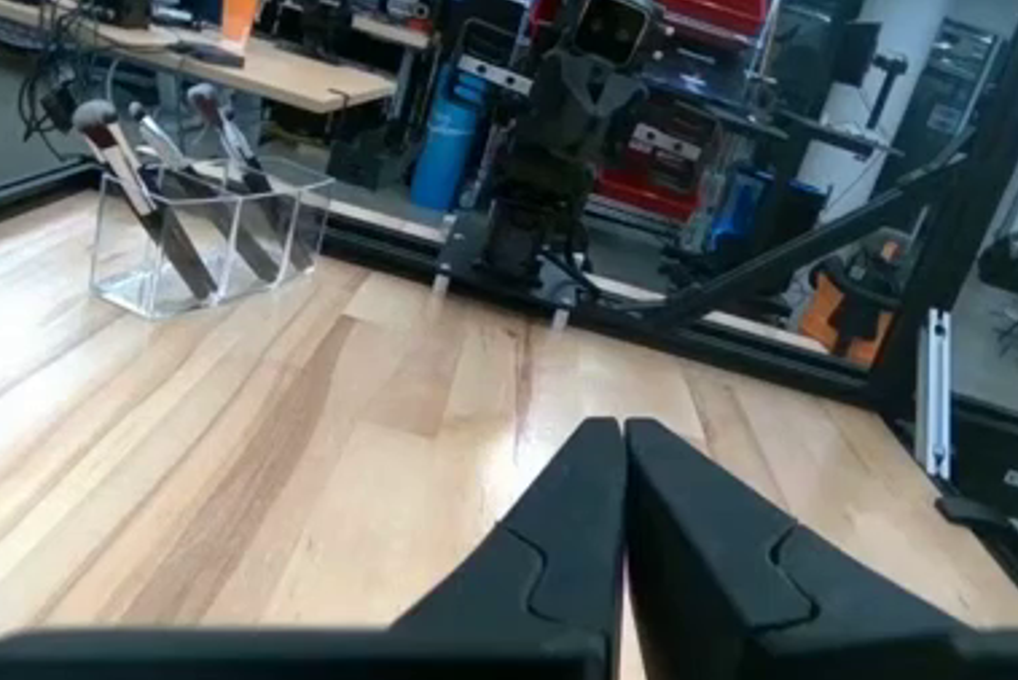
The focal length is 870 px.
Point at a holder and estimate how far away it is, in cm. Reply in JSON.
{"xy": [226, 237], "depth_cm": 59.6}
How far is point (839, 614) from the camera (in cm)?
6.0
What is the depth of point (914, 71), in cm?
408.0
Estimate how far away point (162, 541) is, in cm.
36.1
